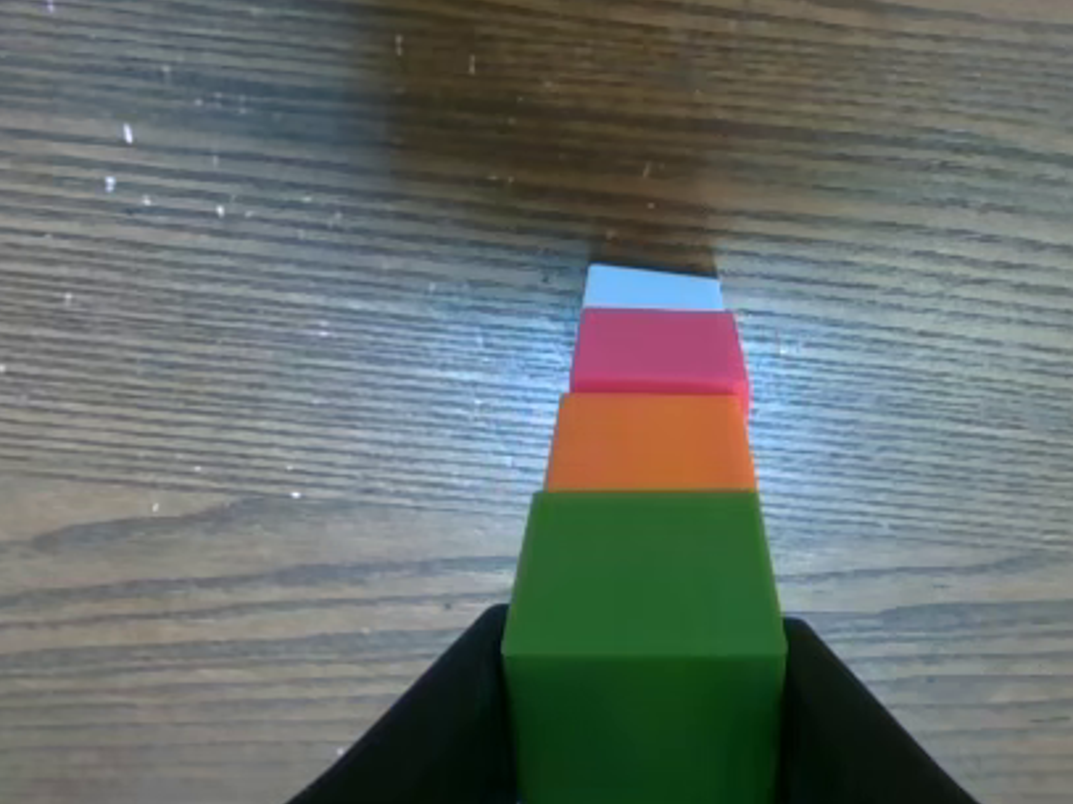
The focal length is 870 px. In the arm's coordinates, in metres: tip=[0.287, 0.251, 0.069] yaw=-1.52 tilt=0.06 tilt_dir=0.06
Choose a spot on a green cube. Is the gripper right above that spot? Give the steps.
Green cube: pixel (644, 594)
Spot straight below the gripper: (642, 650)
Gap right in the image ≈ 0.000 m
Gap up in the image ≈ 0.017 m
Image right, in the arm's axes = (cos(yaw), sin(yaw)) = (cos(-1.52), sin(-1.52)) = (0.051, -0.999)
Image up, in the arm's axes = (-sin(yaw), cos(yaw)) = (0.999, 0.051)
Move = gap right × image right + gap up × image up = 0.000 × (0.051, -0.999) + 0.017 × (0.999, 0.051) = (0.017, 0.001) m
Target = tip + move = (0.287, 0.251) + (0.017, 0.001) = (0.304, 0.252) m
Length of the move = √(0.017² + 0.001²) = 0.017 m
Lined up (within 0.02 m)? 0.017 < 0.02, so yes
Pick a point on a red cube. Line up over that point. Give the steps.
Red cube: pixel (657, 354)
Spot straight below the gripper: (642, 650)
Gap right in the image ≈ 0.001 m
Gap up in the image ≈ 0.021 m
Image right, in the arm's axes = (cos(yaw), sin(yaw)) = (cos(-1.52), sin(-1.52)) = (0.051, -0.999)
Image up, in the arm's axes = (-sin(yaw), cos(yaw)) = (0.999, 0.051)
Move = gap right × image right + gap up × image up = 0.001 × (0.051, -0.999) + 0.021 × (0.999, 0.051) = (0.021, 0.000) m
Target = tip + move = (0.287, 0.251) + (0.021, 0.000) = (0.308, 0.251) m
Length of the move = √(0.021² + 0.000²) = 0.021 m
Lined up before moving (within 0.02 m)? 0.021 ≥ 0.02, so no
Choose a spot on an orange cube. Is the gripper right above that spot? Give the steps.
Orange cube: pixel (649, 441)
Spot straight below the gripper: (642, 650)
Gap right in the image ≈ 0.000 m
Gap up in the image ≈ 0.019 m
Image right, in the arm's axes = (cos(yaw), sin(yaw)) = (cos(-1.52), sin(-1.52)) = (0.051, -0.999)
Image up, in the arm's axes = (-sin(yaw), cos(yaw)) = (0.999, 0.051)
Move = gap right × image right + gap up × image up = 0.000 × (0.051, -0.999) + 0.019 × (0.999, 0.051) = (0.019, 0.001) m
Target = tip + move = (0.287, 0.251) + (0.019, 0.001) = (0.306, 0.252) m
Length of the move = √(0.019² + 0.001²) = 0.019 m
Lined up (within 0.02 m)? 0.019 < 0.02, so yes
